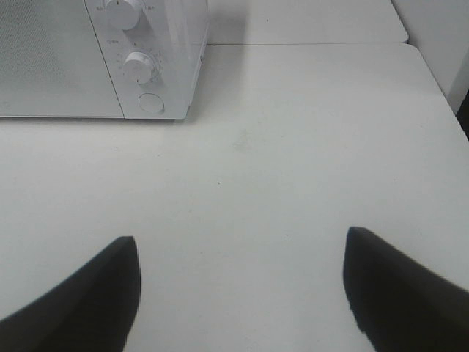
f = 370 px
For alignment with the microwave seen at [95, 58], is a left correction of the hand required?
yes
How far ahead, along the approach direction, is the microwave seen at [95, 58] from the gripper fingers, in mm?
roughly 397 millimeters
